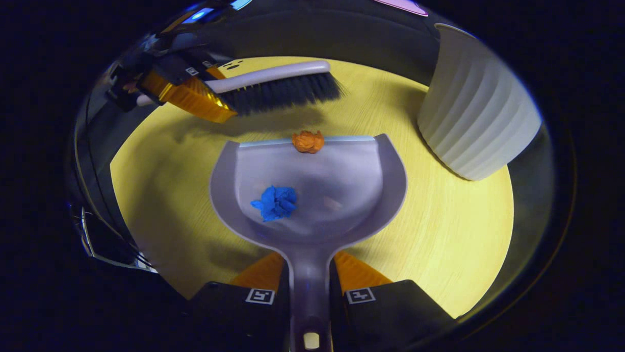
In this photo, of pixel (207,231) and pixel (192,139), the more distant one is pixel (192,139).
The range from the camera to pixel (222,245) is 6.0 inches.
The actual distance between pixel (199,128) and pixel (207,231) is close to 8.8 inches.
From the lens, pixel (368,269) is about 3.7 inches away.
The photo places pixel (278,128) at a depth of 9.1 inches.
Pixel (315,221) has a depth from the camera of 6.2 inches.
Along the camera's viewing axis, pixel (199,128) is 9.8 inches out.
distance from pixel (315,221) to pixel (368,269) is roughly 3.1 inches
